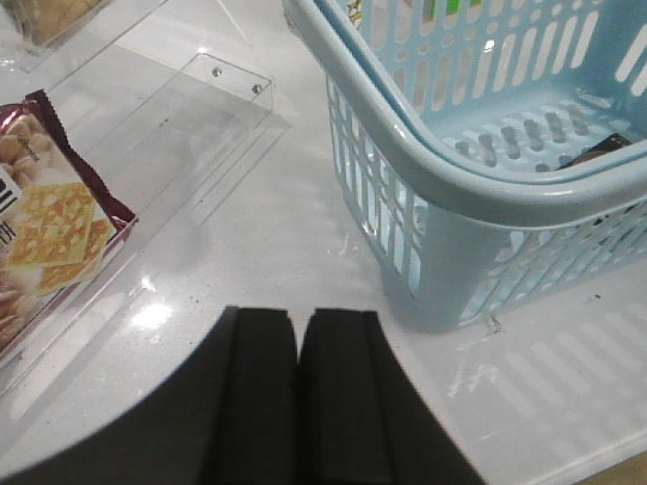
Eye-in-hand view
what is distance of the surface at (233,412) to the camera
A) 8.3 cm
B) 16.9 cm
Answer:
A
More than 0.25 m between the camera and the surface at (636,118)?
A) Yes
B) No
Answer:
A
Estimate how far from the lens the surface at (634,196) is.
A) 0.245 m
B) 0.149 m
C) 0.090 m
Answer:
A
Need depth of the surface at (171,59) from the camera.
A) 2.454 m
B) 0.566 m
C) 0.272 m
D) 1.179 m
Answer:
B
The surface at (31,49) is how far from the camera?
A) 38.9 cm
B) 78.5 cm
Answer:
A
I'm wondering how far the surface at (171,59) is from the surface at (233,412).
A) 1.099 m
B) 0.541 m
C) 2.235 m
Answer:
B
